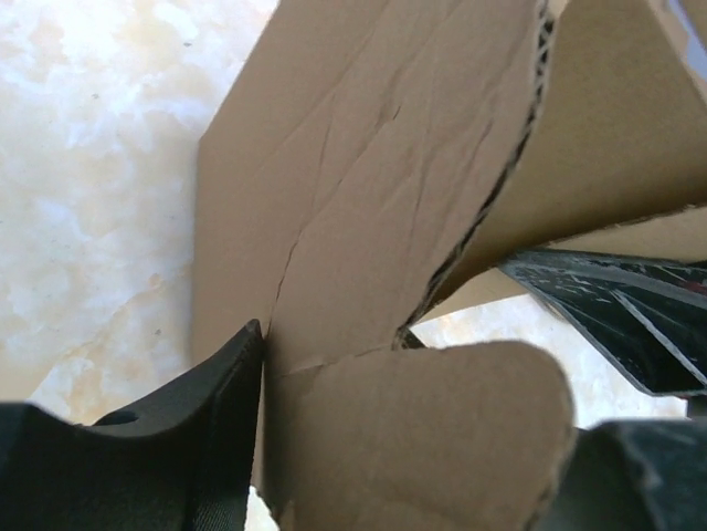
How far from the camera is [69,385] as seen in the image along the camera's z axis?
0.657ft

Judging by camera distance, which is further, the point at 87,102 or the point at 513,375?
the point at 87,102

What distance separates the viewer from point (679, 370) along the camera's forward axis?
0.588ft

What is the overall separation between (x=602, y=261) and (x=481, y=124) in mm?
106

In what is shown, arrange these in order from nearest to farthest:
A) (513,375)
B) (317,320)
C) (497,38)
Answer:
(513,375), (497,38), (317,320)

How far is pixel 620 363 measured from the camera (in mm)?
185

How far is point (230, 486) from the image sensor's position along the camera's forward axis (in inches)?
3.40

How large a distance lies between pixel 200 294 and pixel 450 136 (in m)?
0.17

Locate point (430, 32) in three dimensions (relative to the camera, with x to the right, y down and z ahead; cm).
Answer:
(1.5, -4.6, 9.5)

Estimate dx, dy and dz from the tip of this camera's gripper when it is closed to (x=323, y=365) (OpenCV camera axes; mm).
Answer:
(3, 1, -52)

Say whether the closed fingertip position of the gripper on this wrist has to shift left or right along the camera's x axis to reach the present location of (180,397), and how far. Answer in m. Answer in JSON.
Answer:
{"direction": "left", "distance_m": 0.021}

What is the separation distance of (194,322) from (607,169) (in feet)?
0.59

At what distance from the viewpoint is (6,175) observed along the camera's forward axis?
205 millimetres

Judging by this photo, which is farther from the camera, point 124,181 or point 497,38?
point 124,181

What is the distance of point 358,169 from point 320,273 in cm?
2.5

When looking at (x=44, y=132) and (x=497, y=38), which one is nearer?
(x=497, y=38)

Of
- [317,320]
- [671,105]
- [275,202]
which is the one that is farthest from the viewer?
[275,202]

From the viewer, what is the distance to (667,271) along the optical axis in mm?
153

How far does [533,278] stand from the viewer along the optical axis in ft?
0.58

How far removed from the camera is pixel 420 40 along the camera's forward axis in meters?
0.10

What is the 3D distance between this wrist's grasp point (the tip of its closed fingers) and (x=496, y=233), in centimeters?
7.6

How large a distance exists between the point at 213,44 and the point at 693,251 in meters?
0.26

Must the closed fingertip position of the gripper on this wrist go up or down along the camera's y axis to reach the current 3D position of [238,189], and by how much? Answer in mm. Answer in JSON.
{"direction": "up", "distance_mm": 49}

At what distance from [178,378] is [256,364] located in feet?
0.07

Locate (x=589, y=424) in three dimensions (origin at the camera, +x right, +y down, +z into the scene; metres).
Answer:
(0.182, 0.123, 0.378)

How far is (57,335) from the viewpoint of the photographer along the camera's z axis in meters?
0.20

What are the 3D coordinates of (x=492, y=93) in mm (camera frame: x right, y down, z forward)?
(22, -27, 77)
